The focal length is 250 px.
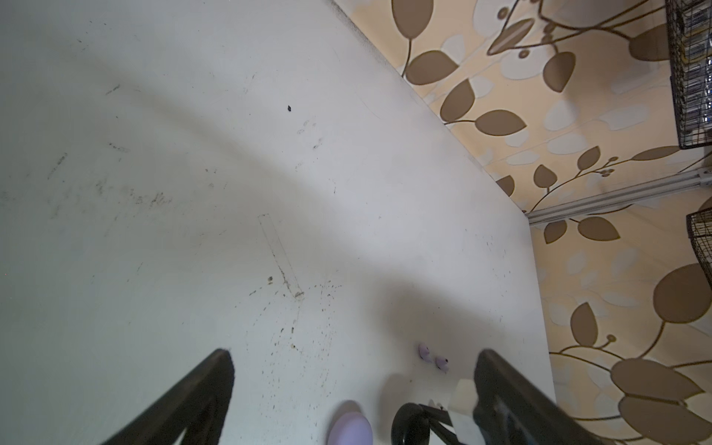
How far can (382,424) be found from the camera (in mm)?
279

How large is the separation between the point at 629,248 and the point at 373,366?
2.722 feet

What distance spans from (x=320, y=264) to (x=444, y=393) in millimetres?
263

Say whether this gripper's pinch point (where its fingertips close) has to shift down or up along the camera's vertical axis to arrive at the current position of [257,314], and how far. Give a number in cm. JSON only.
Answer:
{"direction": "down", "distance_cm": 2.6}

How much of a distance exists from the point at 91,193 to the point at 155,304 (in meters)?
0.08

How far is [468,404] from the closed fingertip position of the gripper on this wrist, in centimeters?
13.4

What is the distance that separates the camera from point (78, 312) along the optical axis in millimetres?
156

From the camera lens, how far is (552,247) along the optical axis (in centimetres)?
81.6

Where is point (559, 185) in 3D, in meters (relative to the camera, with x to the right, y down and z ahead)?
(0.608, -0.104, 0.738)

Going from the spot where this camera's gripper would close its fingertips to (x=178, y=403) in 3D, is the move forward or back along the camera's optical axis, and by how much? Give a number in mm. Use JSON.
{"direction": "back", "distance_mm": 27}

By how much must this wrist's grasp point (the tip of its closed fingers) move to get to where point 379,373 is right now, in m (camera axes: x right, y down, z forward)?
(0.029, 0.116, 0.199)

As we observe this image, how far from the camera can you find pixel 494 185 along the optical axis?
2.325ft

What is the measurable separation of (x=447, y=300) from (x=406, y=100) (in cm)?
36.4

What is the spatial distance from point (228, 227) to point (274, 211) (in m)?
0.05

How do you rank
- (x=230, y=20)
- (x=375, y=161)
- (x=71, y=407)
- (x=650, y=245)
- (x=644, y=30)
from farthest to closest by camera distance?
(x=650, y=245)
(x=644, y=30)
(x=375, y=161)
(x=230, y=20)
(x=71, y=407)

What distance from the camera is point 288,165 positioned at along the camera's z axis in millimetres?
281

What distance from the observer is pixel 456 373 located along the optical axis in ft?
1.27

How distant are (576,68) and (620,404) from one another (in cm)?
71.5

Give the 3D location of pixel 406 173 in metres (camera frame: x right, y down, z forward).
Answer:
(0.090, -0.079, 0.433)

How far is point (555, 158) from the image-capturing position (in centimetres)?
65.8

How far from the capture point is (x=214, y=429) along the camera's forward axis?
8.2cm

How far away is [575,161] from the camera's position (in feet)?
2.15

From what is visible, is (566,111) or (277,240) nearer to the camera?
(277,240)

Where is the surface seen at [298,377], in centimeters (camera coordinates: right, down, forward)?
(-5.4, 13.6, 23.3)

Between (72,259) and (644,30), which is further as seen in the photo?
(644,30)

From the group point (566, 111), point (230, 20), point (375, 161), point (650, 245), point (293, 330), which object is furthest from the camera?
point (650, 245)

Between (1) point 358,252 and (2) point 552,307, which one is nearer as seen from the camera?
(1) point 358,252
